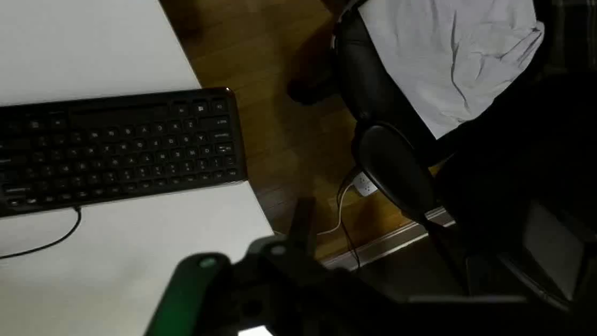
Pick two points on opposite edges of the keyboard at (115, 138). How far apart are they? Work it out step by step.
Physical size ≈ 13.5 cm
Edge pixels: (111, 97), (123, 198)
Size in the image = √((123 - 111)² + (198 - 97)²) = 102 px
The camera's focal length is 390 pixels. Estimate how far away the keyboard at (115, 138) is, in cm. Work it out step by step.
Depth = focal length × physical size / size in the image = 390 × 13.5 / 102 = 51.6 cm
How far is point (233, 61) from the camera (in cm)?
123.9
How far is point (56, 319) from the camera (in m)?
0.596
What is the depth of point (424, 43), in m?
0.873
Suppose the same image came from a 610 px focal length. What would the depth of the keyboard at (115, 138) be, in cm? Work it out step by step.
Depth = focal length × physical size / size in the image = 610 × 13.5 / 102 = 80.7 cm
